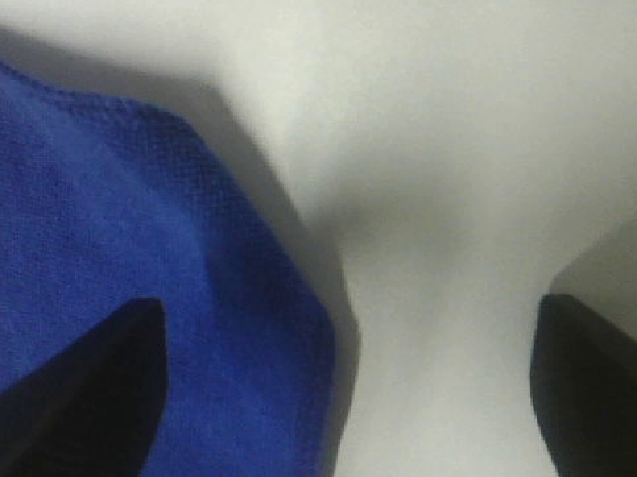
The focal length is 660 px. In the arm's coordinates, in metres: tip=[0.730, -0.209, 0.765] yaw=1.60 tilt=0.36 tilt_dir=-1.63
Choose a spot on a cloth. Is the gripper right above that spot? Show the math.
Cloth: pixel (71, 276)
Going straight down, the gripper lands at: (384, 288)
Gap right in the picture ≈ -0.077 m
Gap up in the picture ≈ -0.009 m
Picture right, in the arm's axes = (cos(yaw), sin(yaw)) = (cos(1.60), sin(1.60)) = (-0.029, 1.000)
Picture up, in the arm's axes = (-sin(yaw), cos(yaw)) = (-1.000, -0.029)
Move = gap right × picture right + gap up × picture up = -0.077 × (-0.029, 1.000) + (-0.009) × (-1.000, -0.029) = (0.011, -0.077) m
Target = tip + move = (0.730, -0.209) + (0.011, -0.077) = (0.741, -0.286) m
Distance to move = √(0.011² + (-0.077)²) = 0.078 m
Lined up (within 0.02 m)? 0.078 ≥ 0.02, so no
